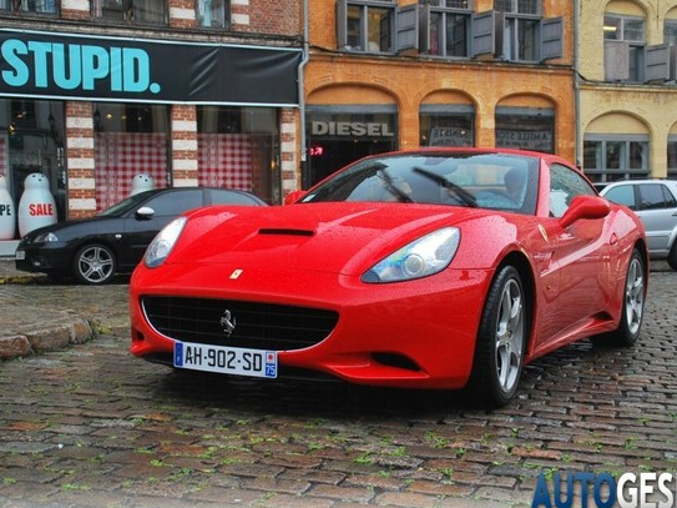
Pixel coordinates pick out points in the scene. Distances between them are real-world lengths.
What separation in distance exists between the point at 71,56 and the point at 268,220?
49.8 feet

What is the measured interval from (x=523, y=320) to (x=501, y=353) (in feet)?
0.92

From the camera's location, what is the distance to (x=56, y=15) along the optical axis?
18402mm

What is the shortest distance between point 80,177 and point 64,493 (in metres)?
16.4

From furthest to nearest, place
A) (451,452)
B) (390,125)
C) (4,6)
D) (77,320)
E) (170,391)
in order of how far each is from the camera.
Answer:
(390,125) > (4,6) > (77,320) > (170,391) > (451,452)

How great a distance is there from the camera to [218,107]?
20.3 meters

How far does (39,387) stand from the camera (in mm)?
5052

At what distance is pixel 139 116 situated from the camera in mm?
19505

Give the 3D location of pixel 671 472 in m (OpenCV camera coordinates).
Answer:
(1.39, 0.91, 3.56)

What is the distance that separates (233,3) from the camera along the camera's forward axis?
20061 millimetres

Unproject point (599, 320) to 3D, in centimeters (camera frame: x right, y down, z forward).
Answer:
(188, 48, 614)

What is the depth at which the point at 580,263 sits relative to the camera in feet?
18.3

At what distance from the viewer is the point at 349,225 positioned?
14.9 feet

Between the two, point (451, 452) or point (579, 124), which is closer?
point (451, 452)

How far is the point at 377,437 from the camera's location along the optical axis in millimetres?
3999

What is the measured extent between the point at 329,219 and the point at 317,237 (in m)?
0.31

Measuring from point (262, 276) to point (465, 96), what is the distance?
1971 cm

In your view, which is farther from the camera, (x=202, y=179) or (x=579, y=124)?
(x=579, y=124)

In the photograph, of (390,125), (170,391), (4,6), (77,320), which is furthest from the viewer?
(390,125)

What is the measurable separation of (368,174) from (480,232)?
1425 mm

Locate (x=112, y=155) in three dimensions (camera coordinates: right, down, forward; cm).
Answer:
(-513, -224, 1936)

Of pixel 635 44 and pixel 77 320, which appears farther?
pixel 635 44

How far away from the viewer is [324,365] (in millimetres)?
4043
